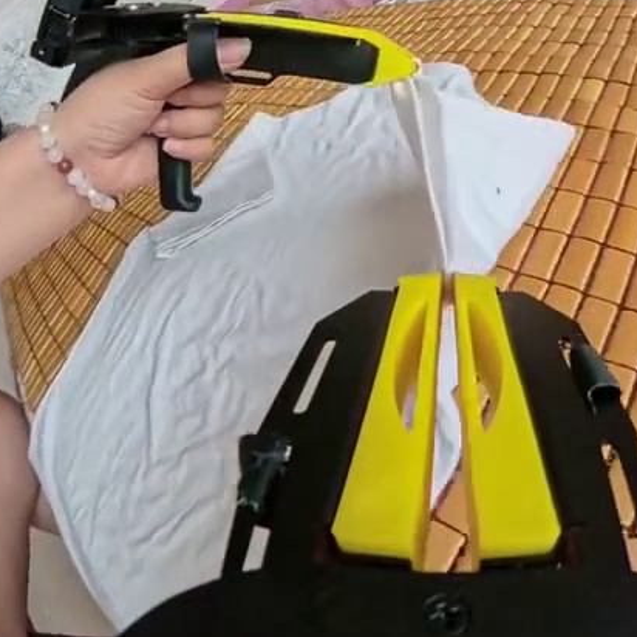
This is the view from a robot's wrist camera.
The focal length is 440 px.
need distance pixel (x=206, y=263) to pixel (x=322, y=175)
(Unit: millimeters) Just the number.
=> 142
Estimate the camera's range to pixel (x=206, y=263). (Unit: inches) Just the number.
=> 16.7
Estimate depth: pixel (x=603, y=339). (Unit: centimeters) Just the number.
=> 20.1
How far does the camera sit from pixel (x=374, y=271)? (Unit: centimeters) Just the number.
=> 31.4
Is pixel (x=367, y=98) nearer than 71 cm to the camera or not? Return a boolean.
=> true
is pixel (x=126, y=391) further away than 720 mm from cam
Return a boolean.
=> false
